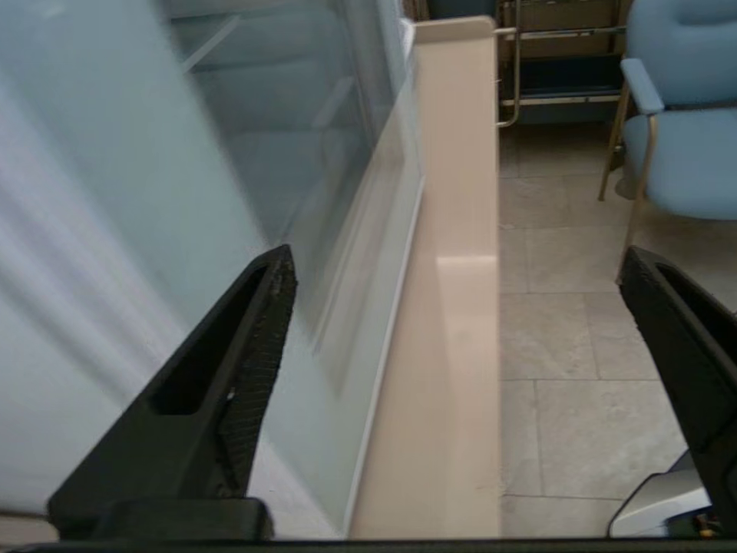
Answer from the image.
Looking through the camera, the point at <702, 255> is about 163.5 centimetres away.
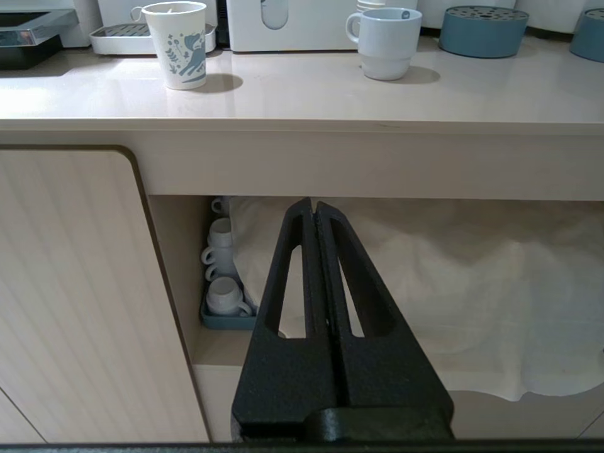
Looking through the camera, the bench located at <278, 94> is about 50.2 centimetres away.
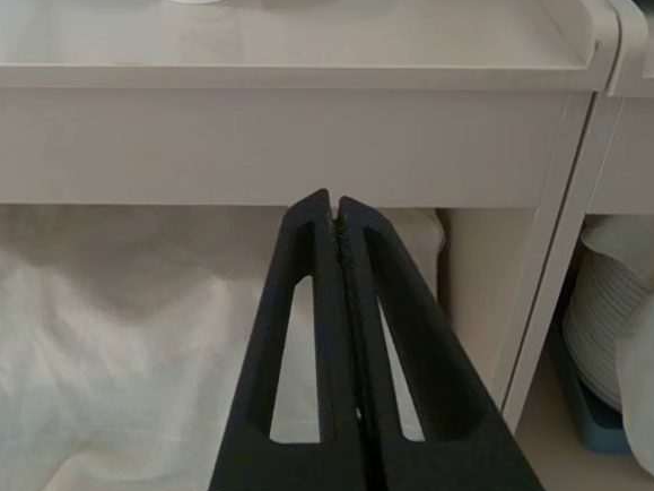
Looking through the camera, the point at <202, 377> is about 70.8 centimetres away.
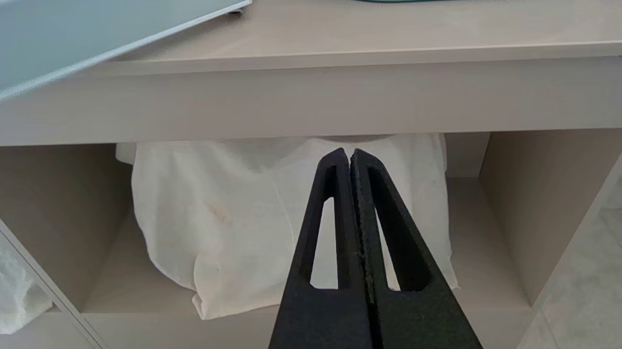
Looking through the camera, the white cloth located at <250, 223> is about 69.5 centimetres away.
